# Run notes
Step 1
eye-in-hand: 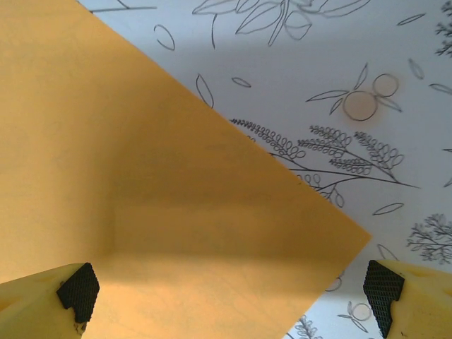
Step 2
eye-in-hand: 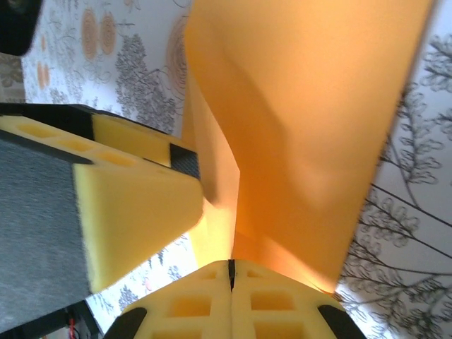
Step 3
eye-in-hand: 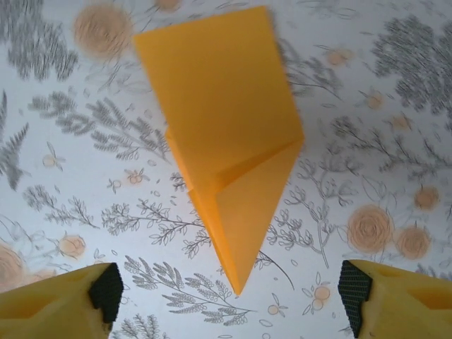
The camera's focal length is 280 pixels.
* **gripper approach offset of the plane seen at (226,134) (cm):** 12.0
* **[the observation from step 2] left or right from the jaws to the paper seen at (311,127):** right
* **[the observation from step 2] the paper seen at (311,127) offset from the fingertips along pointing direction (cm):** 2.0
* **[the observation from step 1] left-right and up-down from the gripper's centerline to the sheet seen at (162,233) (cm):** left 2.6, up 0.5
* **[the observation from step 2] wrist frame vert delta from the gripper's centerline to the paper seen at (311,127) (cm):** up 4.5
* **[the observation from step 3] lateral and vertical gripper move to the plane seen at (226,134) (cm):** left 0.2, up 1.1
